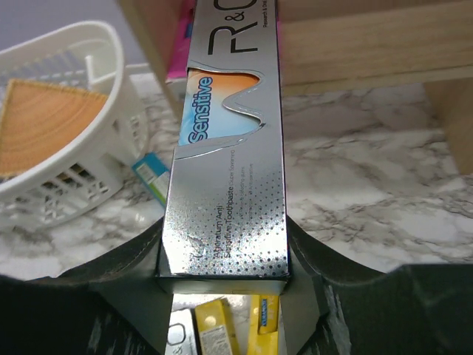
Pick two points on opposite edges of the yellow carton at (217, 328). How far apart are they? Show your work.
True span: about 4.5 cm
Endpoints: (198, 333), (233, 325)
Span in pixels = sqrt((233 - 198)^2 + (333 - 325)^2) = 36 px
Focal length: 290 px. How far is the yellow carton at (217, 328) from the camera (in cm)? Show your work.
Distance from the camera = focal length * true span / span in pixels = 290 * 4.5 / 36 = 36.2 cm
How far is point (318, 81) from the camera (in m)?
0.290
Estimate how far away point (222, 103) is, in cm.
13.9
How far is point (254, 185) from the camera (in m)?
0.115
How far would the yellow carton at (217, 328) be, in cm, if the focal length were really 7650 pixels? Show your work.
Distance from the camera = focal length * true span / span in pixels = 7650 * 4.5 / 36 = 956.2 cm
